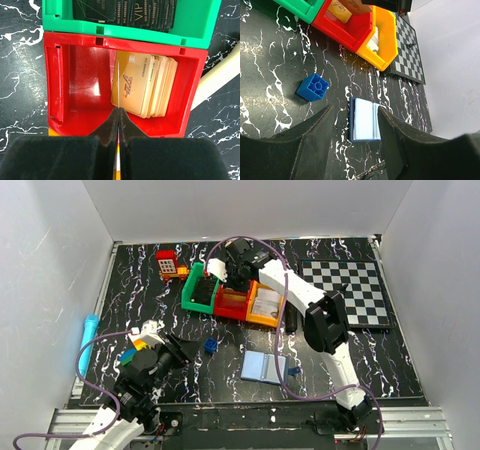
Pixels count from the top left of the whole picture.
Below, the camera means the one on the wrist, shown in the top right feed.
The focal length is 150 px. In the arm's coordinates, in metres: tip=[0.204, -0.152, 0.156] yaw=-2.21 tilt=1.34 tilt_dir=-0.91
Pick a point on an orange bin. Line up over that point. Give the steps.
Orange bin: at (384, 41)
Going straight down, the gripper lands at: (290, 121)
Offset right in the image ≈ 0.228 m
Offset up in the image ≈ 0.264 m
Image right, in the arm's axes = (cos(yaw), sin(yaw)) = (cos(-2.21), sin(-2.21)) = (-0.597, -0.803)
Image up, in the arm's axes = (-sin(yaw), cos(yaw)) = (0.803, -0.597)
Move = offset right * image right + offset up * image up = 0.228 * (-0.597, -0.803) + 0.264 * (0.803, -0.597) = (0.076, -0.341) m
Target = tip + move = (0.204, -0.152) + (0.076, -0.341) = (0.280, -0.493) m
Length of the move = sqrt(0.076^2 + (-0.341)^2) = 0.349 m
Lined up to begin with (within 0.02 m)? 0.349 >= 0.02, so no
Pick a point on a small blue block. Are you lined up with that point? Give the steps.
Small blue block: at (313, 87)
Going straight down, the gripper lands at: (290, 121)
Offset right in the image ≈ 0.011 m
Offset up in the image ≈ 0.052 m
Image right, in the arm's axes = (cos(yaw), sin(yaw)) = (cos(-2.21), sin(-2.21)) = (-0.597, -0.803)
Image up, in the arm's axes = (-sin(yaw), cos(yaw)) = (0.803, -0.597)
Move = offset right * image right + offset up * image up = 0.011 * (-0.597, -0.803) + 0.052 * (0.803, -0.597) = (0.035, -0.040) m
Target = tip + move = (0.204, -0.152) + (0.035, -0.040) = (0.239, -0.192) m
Length of the move = sqrt(0.035^2 + (-0.040)^2) = 0.053 m
Lined up (within 0.02 m)? 0.053 >= 0.02, so no
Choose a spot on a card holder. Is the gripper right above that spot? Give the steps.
Card holder: at (365, 120)
Going straight down, the gripper lands at: (290, 121)
Offset right in the image ≈ 0.177 m
Offset up in the image ≈ 0.021 m
Image right, in the arm's axes = (cos(yaw), sin(yaw)) = (cos(-2.21), sin(-2.21)) = (-0.597, -0.803)
Image up, in the arm's axes = (-sin(yaw), cos(yaw)) = (0.803, -0.597)
Move = offset right * image right + offset up * image up = 0.177 * (-0.597, -0.803) + 0.021 * (0.803, -0.597) = (-0.089, -0.155) m
Target = tip + move = (0.204, -0.152) + (-0.089, -0.155) = (0.115, -0.307) m
Length of the move = sqrt((-0.089)^2 + (-0.155)^2) = 0.179 m
Lined up (within 0.02 m)? 0.179 >= 0.02, so no
